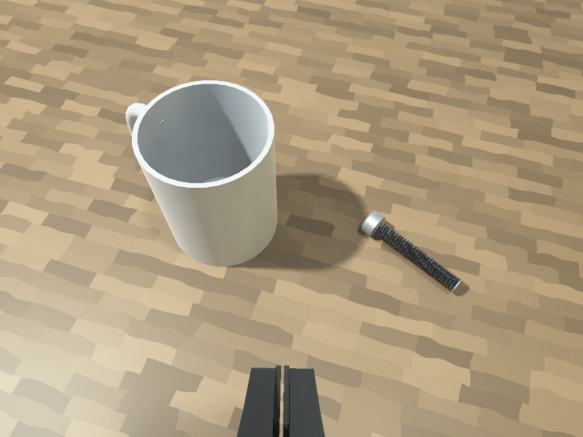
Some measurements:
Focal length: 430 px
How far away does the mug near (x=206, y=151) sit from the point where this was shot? 32.7 cm
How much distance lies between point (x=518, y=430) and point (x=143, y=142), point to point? 29.1 cm
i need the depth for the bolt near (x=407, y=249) 31.6 cm
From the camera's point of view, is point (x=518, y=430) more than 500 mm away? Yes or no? no
